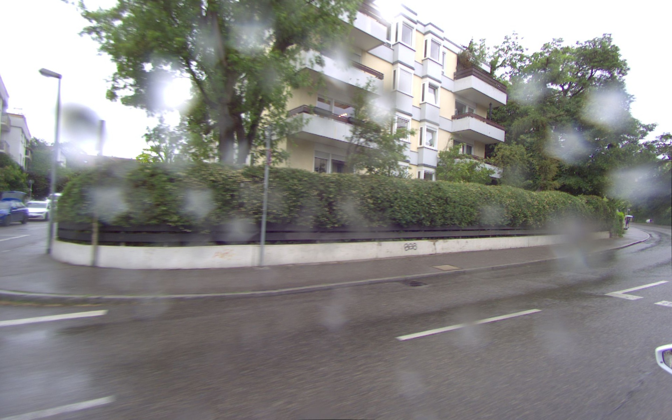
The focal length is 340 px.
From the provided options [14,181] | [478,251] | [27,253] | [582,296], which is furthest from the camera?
[14,181]

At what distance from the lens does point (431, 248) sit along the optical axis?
38.0 feet

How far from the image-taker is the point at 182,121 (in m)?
10.2

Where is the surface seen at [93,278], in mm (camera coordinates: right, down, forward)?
(-5341, 1379, 7506)

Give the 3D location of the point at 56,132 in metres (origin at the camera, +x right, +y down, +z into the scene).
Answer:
(-8.25, -2.26, 10.08)

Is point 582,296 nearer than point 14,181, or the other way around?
point 582,296

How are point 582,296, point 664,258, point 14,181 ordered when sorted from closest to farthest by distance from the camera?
point 582,296 < point 664,258 < point 14,181

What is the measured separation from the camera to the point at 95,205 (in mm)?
7556

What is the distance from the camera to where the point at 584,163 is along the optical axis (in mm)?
23075

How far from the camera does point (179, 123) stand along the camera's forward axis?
456 inches

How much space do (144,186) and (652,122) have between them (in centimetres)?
3456

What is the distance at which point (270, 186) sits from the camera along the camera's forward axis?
8575 mm

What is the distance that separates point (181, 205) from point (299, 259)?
9.97 feet

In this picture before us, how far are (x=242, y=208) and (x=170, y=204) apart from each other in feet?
4.91

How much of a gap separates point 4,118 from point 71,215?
44303 millimetres

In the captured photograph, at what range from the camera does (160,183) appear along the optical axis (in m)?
7.38

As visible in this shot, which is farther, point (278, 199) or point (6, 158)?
point (6, 158)

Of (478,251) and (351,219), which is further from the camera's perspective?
(478,251)

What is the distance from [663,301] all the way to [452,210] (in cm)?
616

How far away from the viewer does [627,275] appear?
9125mm

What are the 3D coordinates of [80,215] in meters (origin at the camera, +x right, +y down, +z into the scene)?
(-5.83, 0.06, 7.78)

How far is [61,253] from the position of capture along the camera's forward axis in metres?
8.30

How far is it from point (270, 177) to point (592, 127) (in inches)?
884
